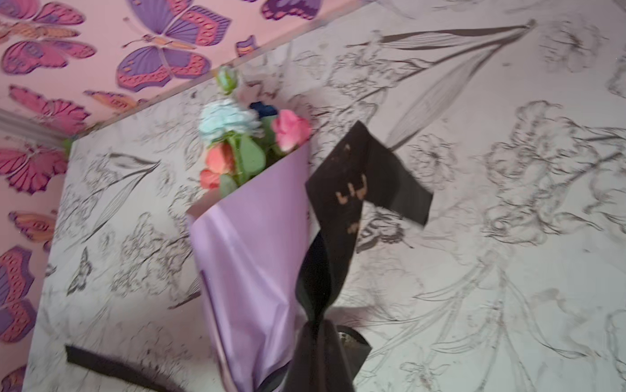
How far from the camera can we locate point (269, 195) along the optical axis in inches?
13.93

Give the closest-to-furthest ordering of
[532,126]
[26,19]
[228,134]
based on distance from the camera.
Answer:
[532,126], [228,134], [26,19]

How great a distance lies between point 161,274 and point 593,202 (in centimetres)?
57.0

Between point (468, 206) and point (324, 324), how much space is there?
281 mm

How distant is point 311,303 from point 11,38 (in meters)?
0.702

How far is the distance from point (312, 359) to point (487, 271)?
0.285m

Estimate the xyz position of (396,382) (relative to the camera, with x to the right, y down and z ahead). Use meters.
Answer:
(0.085, 0.176, 0.326)

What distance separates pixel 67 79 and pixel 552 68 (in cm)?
80.5

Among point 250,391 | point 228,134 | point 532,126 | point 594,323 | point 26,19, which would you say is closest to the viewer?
point 594,323

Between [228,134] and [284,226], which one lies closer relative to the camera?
[284,226]

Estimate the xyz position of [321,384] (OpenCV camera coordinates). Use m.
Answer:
(0.002, 0.039, 0.072)

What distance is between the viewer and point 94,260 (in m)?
0.607

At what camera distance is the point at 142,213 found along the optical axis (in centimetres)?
57.0

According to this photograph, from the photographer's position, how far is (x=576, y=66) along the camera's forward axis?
29.8cm

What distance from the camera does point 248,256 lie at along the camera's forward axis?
0.343 m

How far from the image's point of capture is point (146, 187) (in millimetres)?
582

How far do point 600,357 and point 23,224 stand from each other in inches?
39.73

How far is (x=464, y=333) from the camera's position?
30.5 cm

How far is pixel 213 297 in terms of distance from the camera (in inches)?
13.36

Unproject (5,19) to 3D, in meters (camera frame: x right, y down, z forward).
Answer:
(-0.488, -0.262, 0.460)

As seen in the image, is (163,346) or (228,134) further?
(163,346)

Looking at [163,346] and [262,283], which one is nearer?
[262,283]

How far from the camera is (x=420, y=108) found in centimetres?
36.5
